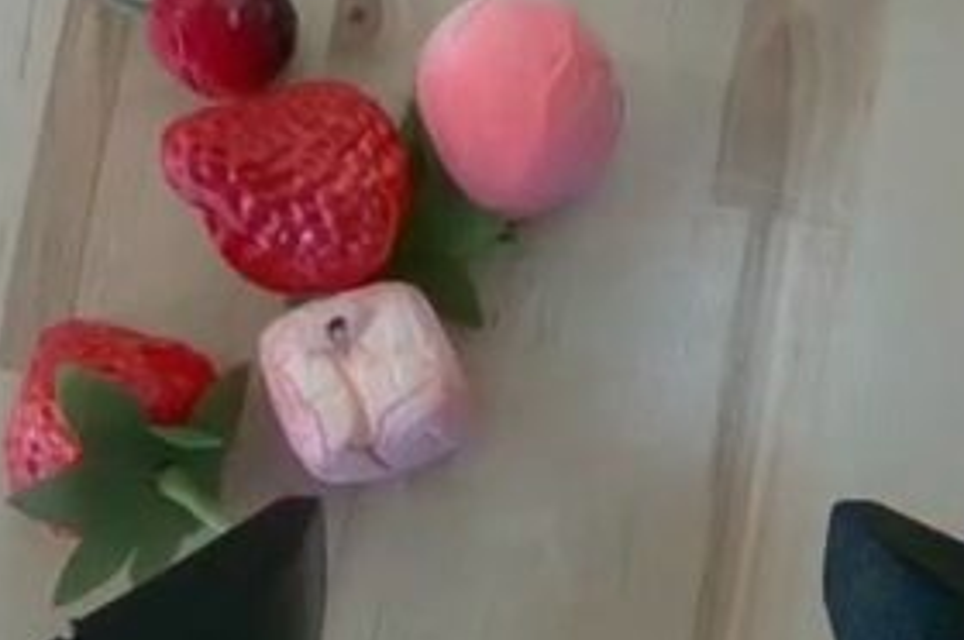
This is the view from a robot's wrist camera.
To grasp the red strawberry at pixel (287, 156), the gripper must open about 1.1 inches.
To fit around the peach-pink ball, the fingers should spread 1.1 inches.
The depth at the red strawberry at pixel (287, 156) is 5.9 inches.
The real-world distance between the red strawberry at pixel (287, 156) and the peach-pink ball at pixel (518, 94) is approximately 1.3 inches.
The estimated depth of the peach-pink ball from the camera is 6.1 inches.
